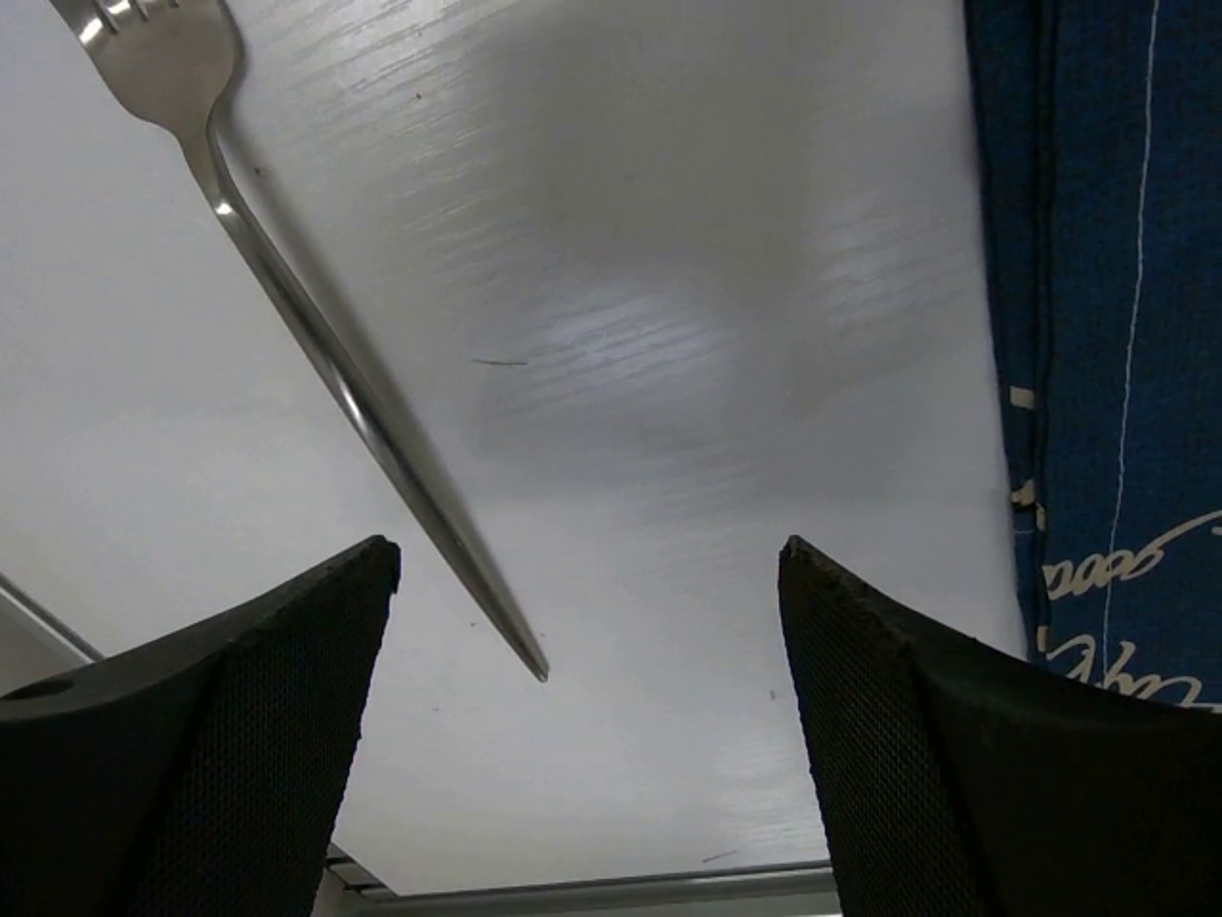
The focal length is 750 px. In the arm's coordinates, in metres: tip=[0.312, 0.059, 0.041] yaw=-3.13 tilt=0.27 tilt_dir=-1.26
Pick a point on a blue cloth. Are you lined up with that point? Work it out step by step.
Blue cloth: at (1096, 94)
Spot straight below the gripper: (597, 456)
Error right in the picture ≈ 0.081 m
Error up in the picture ≈ 0.080 m
Picture right, in the arm's axes = (cos(yaw), sin(yaw)) = (cos(-3.13), sin(-3.13)) = (-1.000, -0.012)
Picture up, in the arm's axes = (-sin(yaw), cos(yaw)) = (0.012, -1.000)
Move = error right · picture right + error up · picture up = 0.081 · (-1.000, -0.012) + 0.080 · (0.012, -1.000) = (-0.080, -0.081) m
New position = tip + move = (0.312, 0.059) + (-0.080, -0.081) = (0.232, -0.022) m
Distance to move = √((-0.080)² + (-0.081)²) = 0.114 m
Lined up (within 0.02 m)? 0.114 ≥ 0.02, so no
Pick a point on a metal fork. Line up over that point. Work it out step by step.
Metal fork: at (163, 56)
Spot straight below the gripper: (597, 456)
Error right in the picture ≈ -0.073 m
Error up in the picture ≈ 0.084 m
Picture right, in the arm's axes = (cos(yaw), sin(yaw)) = (cos(-3.13), sin(-3.13)) = (-1.000, -0.012)
Picture up, in the arm's axes = (-sin(yaw), cos(yaw)) = (0.012, -1.000)
Move = error right · picture right + error up · picture up = -0.073 · (-1.000, -0.012) + 0.084 · (0.012, -1.000) = (0.074, -0.083) m
New position = tip + move = (0.312, 0.059) + (0.074, -0.083) = (0.386, -0.024) m
Distance to move = √(0.074² + (-0.083)²) = 0.111 m
Lined up to begin with (within 0.02 m)? 0.111 ≥ 0.02, so no
